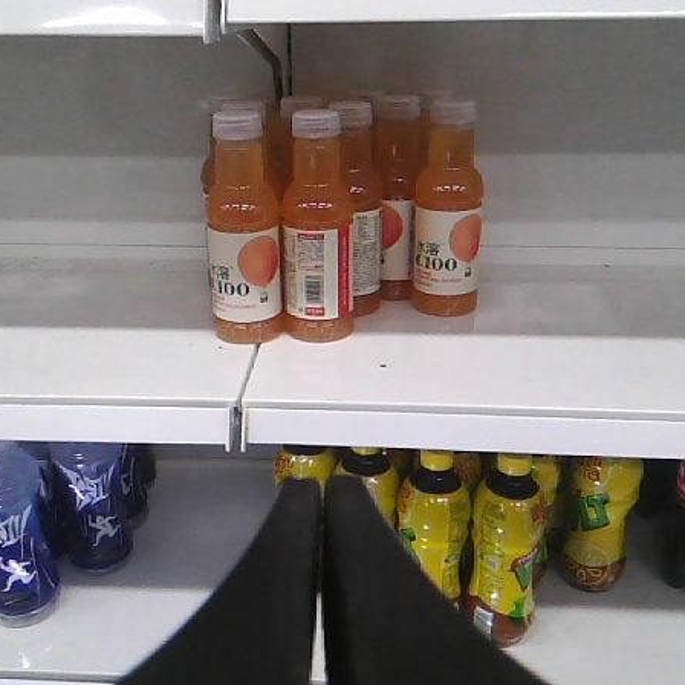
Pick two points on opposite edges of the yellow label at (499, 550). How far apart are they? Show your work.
Real size ~ 5.4 cm
Edges: (474, 548), (535, 555)
Apparent size = sqrt((535 - 474)**2 + (555 - 548)**2) = 61 px
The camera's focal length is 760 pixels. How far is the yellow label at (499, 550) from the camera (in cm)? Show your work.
Depth = focal length * real size / apparent size = 760 * 5.4 / 61 = 67.3 cm
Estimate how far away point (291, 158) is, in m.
0.650
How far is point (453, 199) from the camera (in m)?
0.682
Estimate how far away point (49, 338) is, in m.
0.693
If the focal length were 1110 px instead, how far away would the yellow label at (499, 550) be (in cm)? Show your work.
Depth = focal length * real size / apparent size = 1110 * 5.4 / 61 = 98.3 cm
